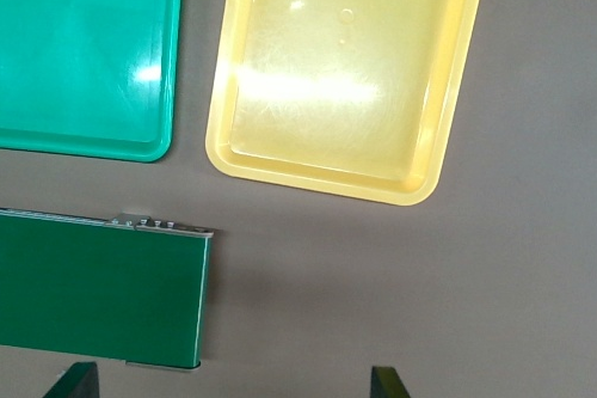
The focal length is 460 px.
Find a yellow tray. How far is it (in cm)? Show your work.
Location: (350, 14)
Endpoints: (223, 29), (464, 65)
Size in the image = √((464 - 223)² + (65 - 29)²) = 244 px
Real size ≈ 26.3 cm
Distance = focal length · real size / size in the image = 460 · 26.3 / 244 = 49.6 cm
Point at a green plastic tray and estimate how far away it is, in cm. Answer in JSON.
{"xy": [66, 6], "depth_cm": 52.1}
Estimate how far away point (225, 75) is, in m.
0.506
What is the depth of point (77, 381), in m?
0.134
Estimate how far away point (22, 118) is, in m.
0.542
